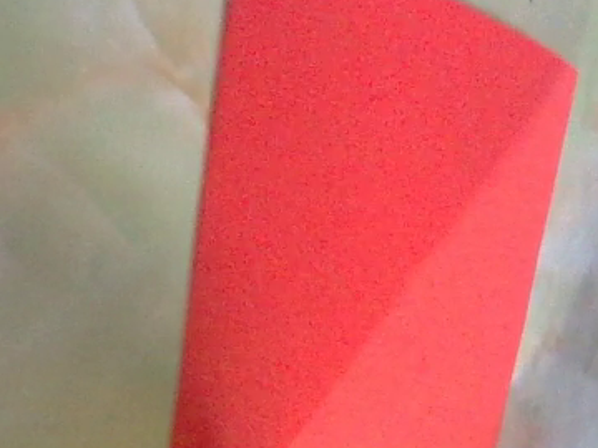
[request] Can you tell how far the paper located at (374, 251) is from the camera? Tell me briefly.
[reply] Looks like 11.3cm.
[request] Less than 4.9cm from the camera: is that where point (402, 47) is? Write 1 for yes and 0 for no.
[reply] 0
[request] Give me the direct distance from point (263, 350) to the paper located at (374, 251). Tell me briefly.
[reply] Around 2.9cm, point to point.
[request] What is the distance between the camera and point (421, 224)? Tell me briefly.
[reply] It's about 12.4cm away.
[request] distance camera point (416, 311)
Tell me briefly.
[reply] It's 12.7cm away.
